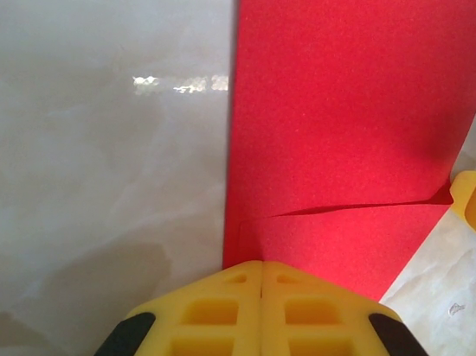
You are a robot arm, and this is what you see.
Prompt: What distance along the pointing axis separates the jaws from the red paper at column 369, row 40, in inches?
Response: 1.2 in

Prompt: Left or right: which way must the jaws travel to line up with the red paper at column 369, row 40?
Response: Right

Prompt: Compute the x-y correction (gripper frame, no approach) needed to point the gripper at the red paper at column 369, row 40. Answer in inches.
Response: 1.2 in to the right / 2.3 in up

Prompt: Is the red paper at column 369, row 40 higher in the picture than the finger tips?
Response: Yes

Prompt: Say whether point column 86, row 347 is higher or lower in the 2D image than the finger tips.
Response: Lower

